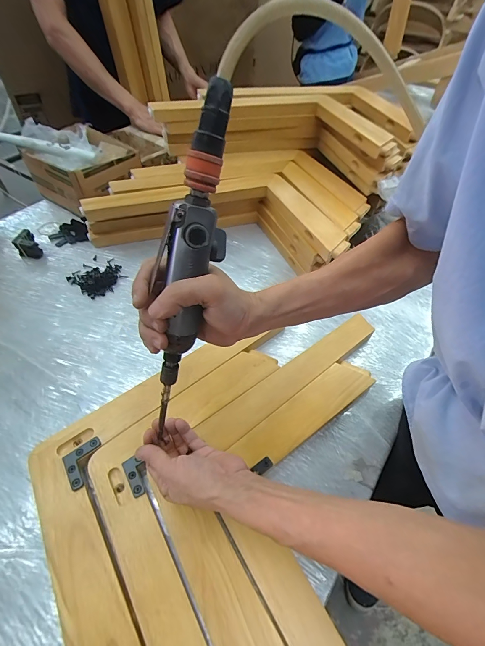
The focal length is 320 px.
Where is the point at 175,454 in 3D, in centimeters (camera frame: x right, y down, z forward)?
(-8.1, 15.8, 38.4)

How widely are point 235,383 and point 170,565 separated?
23.7 cm

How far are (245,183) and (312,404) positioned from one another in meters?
0.521

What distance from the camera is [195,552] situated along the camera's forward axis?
1.191 feet

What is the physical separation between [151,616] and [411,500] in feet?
1.132

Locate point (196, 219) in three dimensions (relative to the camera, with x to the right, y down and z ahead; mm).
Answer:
(-37, -82, 253)

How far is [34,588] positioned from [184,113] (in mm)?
884

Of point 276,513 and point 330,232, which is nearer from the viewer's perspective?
point 276,513

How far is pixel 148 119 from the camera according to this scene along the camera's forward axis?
937mm

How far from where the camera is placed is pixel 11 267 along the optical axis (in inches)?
27.11

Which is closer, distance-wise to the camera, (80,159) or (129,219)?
(129,219)

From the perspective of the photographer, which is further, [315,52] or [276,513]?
[315,52]

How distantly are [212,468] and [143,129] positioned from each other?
1.015 meters

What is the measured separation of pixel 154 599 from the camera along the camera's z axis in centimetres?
33.5

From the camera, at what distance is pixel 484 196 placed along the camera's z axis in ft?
0.732

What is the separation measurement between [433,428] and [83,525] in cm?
43.5

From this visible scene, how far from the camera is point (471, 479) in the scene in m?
0.336

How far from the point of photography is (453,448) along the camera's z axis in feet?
1.188

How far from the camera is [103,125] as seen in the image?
1429 millimetres

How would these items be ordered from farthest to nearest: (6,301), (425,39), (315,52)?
(425,39), (315,52), (6,301)

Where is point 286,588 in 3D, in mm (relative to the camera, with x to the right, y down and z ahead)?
(49, 294, 353)

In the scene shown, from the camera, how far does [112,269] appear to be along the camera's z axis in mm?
685

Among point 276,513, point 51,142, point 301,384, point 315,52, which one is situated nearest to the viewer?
point 276,513
